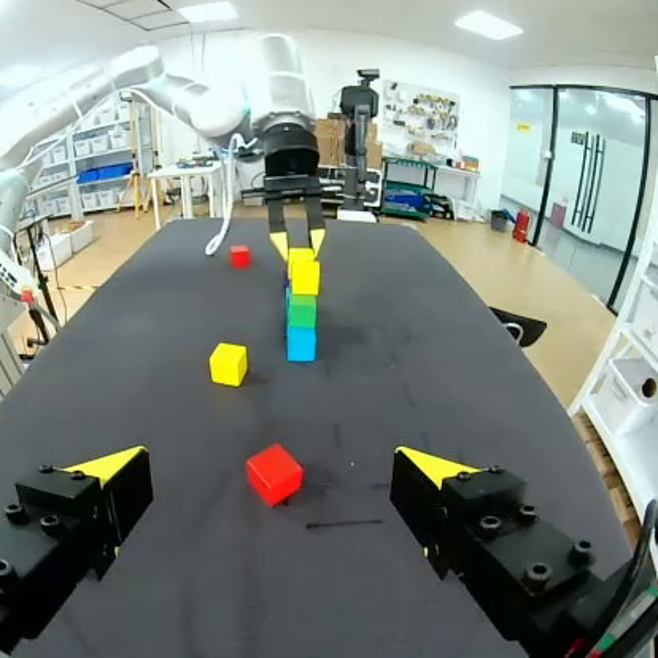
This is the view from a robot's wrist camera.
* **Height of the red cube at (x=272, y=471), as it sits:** 3 centimetres
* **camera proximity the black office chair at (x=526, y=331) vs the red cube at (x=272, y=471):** The red cube
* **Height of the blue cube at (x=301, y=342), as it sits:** 3 centimetres
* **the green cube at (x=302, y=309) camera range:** 37 centimetres
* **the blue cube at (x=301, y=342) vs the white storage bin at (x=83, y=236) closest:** The blue cube
